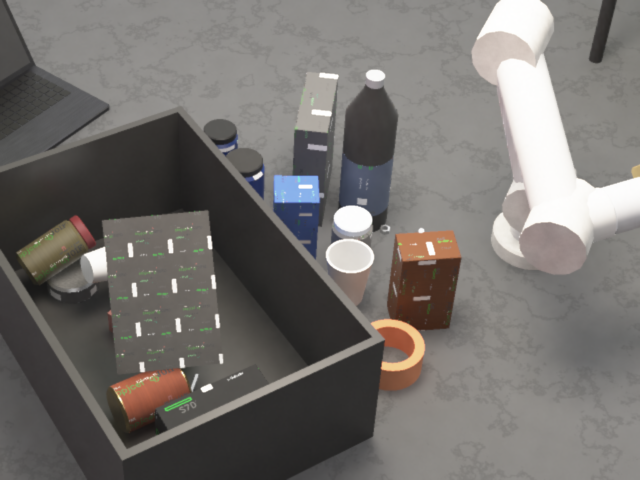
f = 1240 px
distance from the spot at 12,226 to the jar at 55,250?
approximately 9 cm
distance from the cup at 350,267 to the book at 162,292?
approximately 37 cm
distance from the can at 71,285 to the spot at 144,438?
approximately 31 cm
